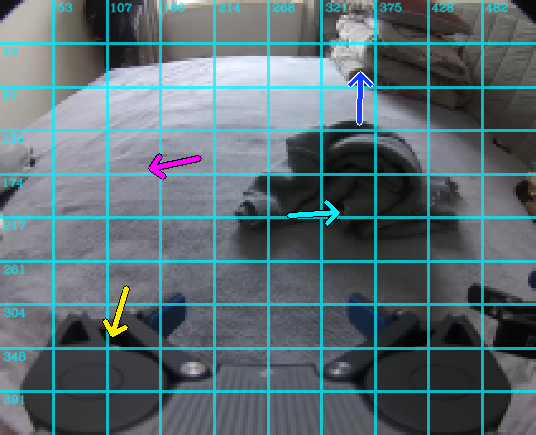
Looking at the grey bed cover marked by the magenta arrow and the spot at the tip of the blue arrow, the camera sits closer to the grey bed cover marked by the magenta arrow.
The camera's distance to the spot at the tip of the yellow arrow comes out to 0.078 m.
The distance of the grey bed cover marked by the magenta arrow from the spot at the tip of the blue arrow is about 0.819 m.
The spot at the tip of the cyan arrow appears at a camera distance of 0.285 m.
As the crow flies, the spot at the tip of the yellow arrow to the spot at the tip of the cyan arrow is 0.258 m.
